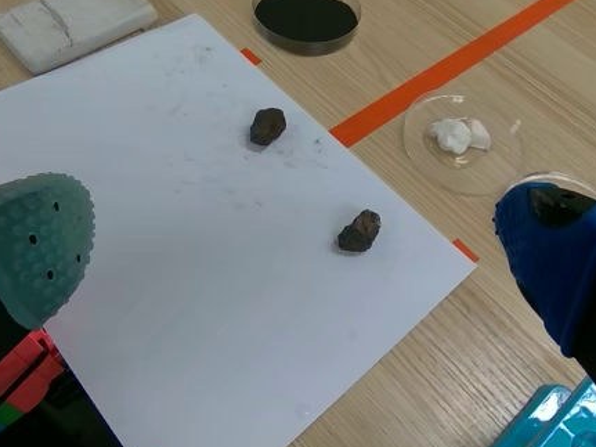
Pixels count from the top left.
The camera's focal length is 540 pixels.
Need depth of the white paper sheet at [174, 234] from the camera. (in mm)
Close to 329 millimetres.

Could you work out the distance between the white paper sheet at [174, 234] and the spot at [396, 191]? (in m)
That's roughly 0.141 metres.

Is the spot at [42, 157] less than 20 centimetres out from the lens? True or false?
False.

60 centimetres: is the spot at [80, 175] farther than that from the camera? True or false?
False.

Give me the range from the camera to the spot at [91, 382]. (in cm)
28.5 centimetres.

